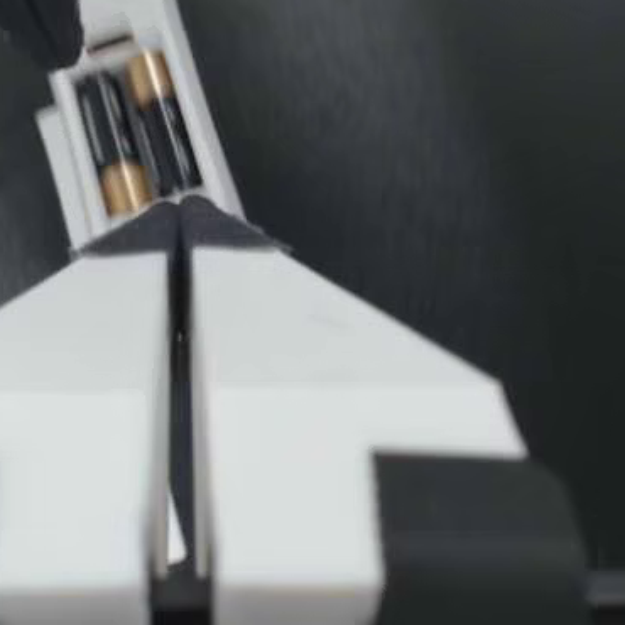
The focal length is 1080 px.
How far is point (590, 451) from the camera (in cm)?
29.9
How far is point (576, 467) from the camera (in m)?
0.299
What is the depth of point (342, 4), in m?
0.355
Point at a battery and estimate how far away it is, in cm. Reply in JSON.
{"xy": [122, 176], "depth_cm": 31.5}
